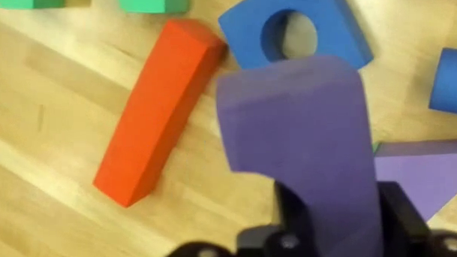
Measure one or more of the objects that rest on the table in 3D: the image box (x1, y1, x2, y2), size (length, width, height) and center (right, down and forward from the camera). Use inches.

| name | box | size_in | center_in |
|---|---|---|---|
| red rectangular block | [94, 19, 227, 207] | [6.0, 1.8, 1.5] | [-2.0, -0.5, 16.9] |

